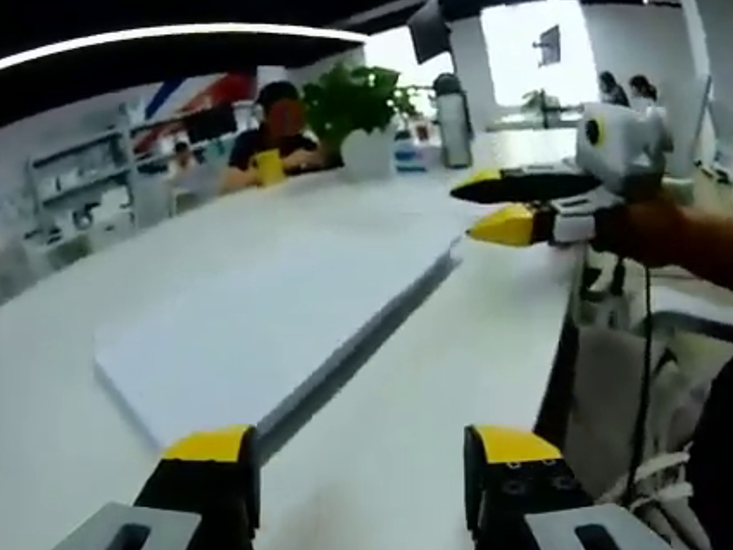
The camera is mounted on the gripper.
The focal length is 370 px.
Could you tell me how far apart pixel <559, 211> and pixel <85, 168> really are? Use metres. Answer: They're about 5.576 m apart.
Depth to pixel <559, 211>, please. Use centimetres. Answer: The camera is 23.8 cm from pixel <559, 211>.
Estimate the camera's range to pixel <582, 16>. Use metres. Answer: Depth: 3.579 m.
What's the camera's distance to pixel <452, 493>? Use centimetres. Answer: Somewhere near 12.5 cm.
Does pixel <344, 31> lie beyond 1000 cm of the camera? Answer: no
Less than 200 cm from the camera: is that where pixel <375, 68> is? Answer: yes
